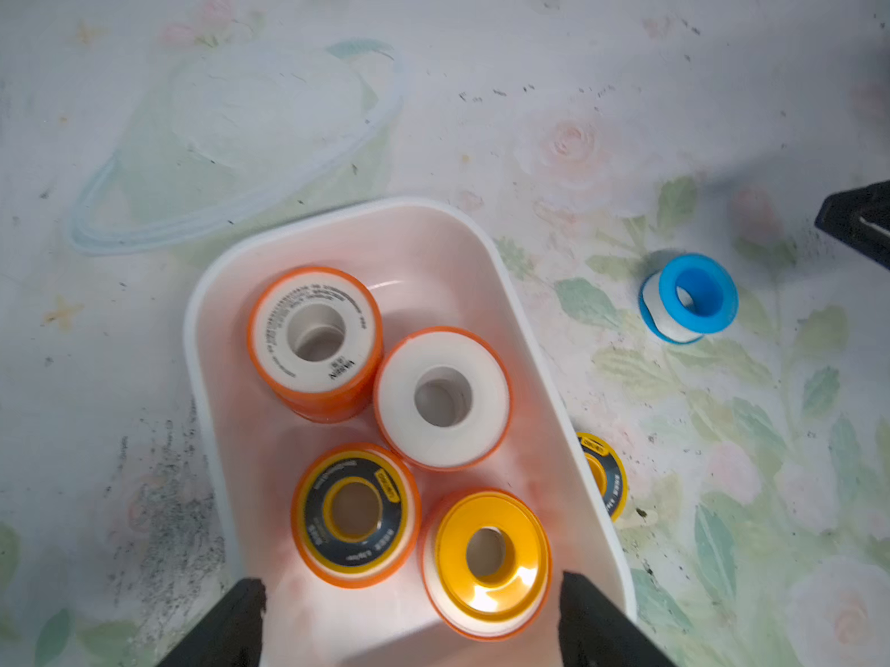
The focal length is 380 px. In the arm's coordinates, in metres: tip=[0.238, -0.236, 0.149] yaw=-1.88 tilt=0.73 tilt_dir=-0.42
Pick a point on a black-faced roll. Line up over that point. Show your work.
Black-faced roll: pixel (356, 513)
Where the gripper would land: (391, 525)
Error right in the image ≈ -0.017 m
Error up in the image ≈ 0.005 m
Image right, in the arm's axes = (cos(yaw), sin(yaw)) = (cos(-1.88), sin(-1.88)) = (-0.304, -0.953)
Image up, in the arm's axes = (-sin(yaw), cos(yaw)) = (0.953, -0.304)
Move = error right × image right + error up × image up = -0.017 × (-0.304, -0.953) + 0.005 × (0.953, -0.304) = (0.010, 0.015) m
Target = tip + move = (0.238, -0.236) + (0.010, 0.015) = (0.248, -0.221) m
Distance to move = √(0.010² + 0.015²) = 0.018 m
Lined up to begin with (within 0.02 m)? 0.018 < 0.02, so yes
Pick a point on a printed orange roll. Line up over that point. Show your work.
Printed orange roll: pixel (316, 343)
Where the gripper would land: (391, 525)
Error right in the image ≈ -0.044 m
Error up in the image ≈ 0.091 m
Image right, in the arm's axes = (cos(yaw), sin(yaw)) = (cos(-1.88), sin(-1.88)) = (-0.304, -0.953)
Image up, in the arm's axes = (-sin(yaw), cos(yaw)) = (0.953, -0.304)
Move = error right × image right + error up × image up = -0.044 × (-0.304, -0.953) + 0.091 × (0.953, -0.304) = (0.100, 0.014) m
Target = tip + move = (0.238, -0.236) + (0.100, 0.014) = (0.338, -0.222) m
Distance to move = √(0.100² + 0.014²) = 0.101 m
Lined up to begin with (within 0.02 m)? 0.101 ≥ 0.02, so no
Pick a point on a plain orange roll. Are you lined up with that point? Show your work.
Plain orange roll: pixel (444, 398)
Where the gripper would land: (391, 525)
Error right in the image ≈ 0.031 m
Error up in the image ≈ 0.063 m
Image right, in the arm's axes = (cos(yaw), sin(yaw)) = (cos(-1.88), sin(-1.88)) = (-0.304, -0.953)
Image up, in the arm's axes = (-sin(yaw), cos(yaw)) = (0.953, -0.304)
Move = error right × image right + error up × image up = 0.031 × (-0.304, -0.953) + 0.063 × (0.953, -0.304) = (0.051, -0.049) m
Target = tip + move = (0.238, -0.236) + (0.051, -0.049) = (0.289, -0.285) m
Distance to move = √(0.051² + (-0.049)²) = 0.071 m
Lined up (within 0.02 m)? 0.071 ≥ 0.02, so no
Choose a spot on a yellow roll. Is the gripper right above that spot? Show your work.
Yellow roll: pixel (486, 565)
Where the gripper would land: (391, 525)
Error right in the image ≈ 0.052 m
Error up in the image ≈ -0.021 m
Image right, in the arm's axes = (cos(yaw), sin(yaw)) = (cos(-1.88), sin(-1.88)) = (-0.304, -0.953)
Image up, in the arm's axes = (-sin(yaw), cos(yaw)) = (0.953, -0.304)
Move = error right × image right + error up × image up = 0.052 × (-0.304, -0.953) + (-0.021) × (0.953, -0.304) = (-0.036, -0.043) m
Target = tip + move = (0.238, -0.236) + (-0.036, -0.043) = (0.202, -0.279) m
Distance to move = √((-0.036)² + (-0.043)²) = 0.056 m
Lined up (within 0.02 m)? 0.056 ≥ 0.02, so no
